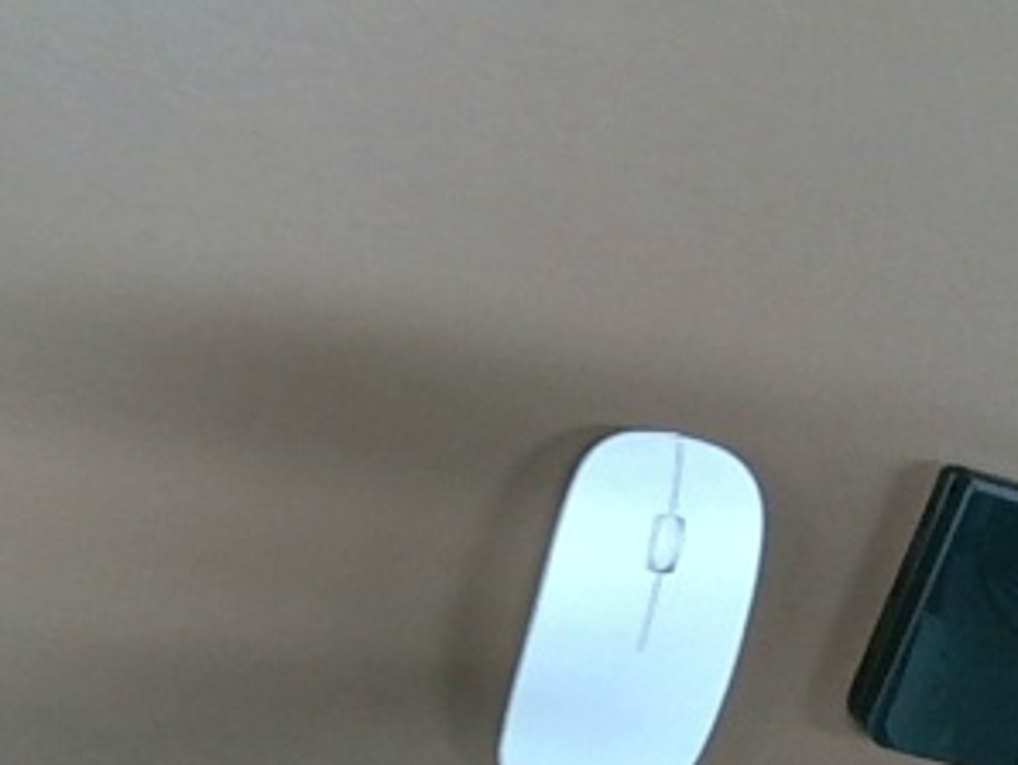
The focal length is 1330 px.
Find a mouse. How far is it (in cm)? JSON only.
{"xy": [635, 619], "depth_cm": 36.6}
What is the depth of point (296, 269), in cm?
34.7
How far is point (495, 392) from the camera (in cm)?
36.3
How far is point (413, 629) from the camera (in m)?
0.381
